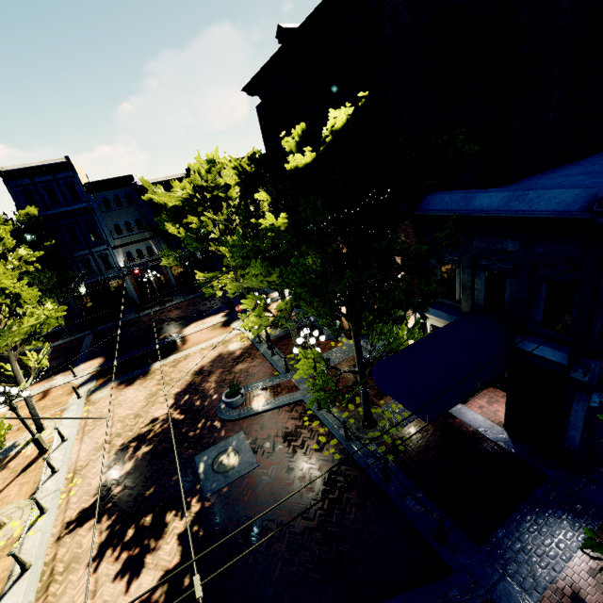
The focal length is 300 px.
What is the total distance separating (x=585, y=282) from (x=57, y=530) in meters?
16.9

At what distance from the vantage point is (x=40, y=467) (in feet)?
42.8

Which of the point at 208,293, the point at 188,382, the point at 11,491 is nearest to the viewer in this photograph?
the point at 11,491

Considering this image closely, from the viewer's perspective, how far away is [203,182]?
16047 mm

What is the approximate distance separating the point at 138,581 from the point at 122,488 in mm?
3706

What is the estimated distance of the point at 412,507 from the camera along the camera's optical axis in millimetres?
8602

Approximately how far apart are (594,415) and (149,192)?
29837 millimetres

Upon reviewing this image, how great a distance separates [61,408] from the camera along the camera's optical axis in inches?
662

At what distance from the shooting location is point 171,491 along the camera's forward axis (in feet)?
35.4

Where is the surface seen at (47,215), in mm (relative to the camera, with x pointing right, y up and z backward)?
(-22594, 7671, -26828)

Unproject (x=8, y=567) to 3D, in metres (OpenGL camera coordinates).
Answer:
(-9.14, -8.29, -9.39)

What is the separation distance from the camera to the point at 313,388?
9.41 m

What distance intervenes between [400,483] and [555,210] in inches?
314

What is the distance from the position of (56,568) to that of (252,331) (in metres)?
9.85

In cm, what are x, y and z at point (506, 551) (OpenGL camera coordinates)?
(496, -605, -729)

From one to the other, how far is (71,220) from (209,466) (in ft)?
92.5

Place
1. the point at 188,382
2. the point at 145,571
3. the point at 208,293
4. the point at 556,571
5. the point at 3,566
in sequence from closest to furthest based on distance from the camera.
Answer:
the point at 556,571 → the point at 145,571 → the point at 3,566 → the point at 188,382 → the point at 208,293

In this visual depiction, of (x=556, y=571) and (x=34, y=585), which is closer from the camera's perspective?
(x=556, y=571)

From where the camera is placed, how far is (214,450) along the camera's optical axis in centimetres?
1207

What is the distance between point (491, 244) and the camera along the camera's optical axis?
853 centimetres

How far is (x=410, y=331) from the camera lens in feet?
31.4

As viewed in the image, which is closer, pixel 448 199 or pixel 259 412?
pixel 448 199

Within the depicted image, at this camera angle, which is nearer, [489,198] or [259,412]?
[489,198]
